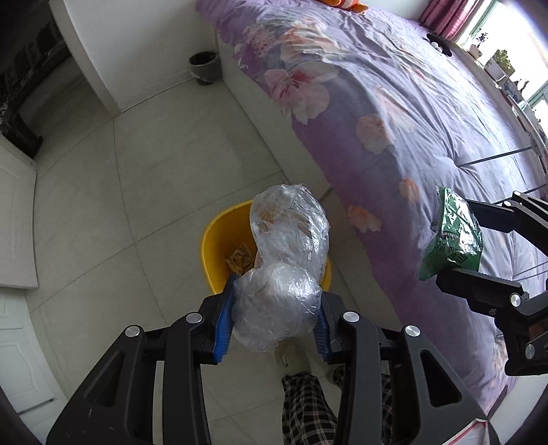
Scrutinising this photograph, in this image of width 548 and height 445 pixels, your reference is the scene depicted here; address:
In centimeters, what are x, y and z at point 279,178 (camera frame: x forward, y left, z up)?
(80.6, -2.5, 18.4)

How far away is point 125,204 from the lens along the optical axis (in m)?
0.717

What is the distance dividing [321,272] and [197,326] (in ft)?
0.204

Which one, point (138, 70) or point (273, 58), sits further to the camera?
point (138, 70)

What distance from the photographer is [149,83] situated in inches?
30.91

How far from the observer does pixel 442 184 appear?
309 mm

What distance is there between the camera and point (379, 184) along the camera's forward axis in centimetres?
32.2

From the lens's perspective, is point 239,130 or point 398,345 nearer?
point 398,345

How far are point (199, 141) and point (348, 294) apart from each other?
2.841 ft

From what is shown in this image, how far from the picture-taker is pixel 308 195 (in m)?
0.101

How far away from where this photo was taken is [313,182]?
2.056ft

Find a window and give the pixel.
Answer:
(514, 51)

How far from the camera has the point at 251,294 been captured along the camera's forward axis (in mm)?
86

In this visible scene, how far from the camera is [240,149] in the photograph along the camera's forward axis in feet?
2.703

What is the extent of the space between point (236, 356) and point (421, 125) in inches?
34.29

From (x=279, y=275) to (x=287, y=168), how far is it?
2.331ft

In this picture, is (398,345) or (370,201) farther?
(370,201)

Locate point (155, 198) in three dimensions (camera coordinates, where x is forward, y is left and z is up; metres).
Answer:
(0.738, 0.467, 0.109)
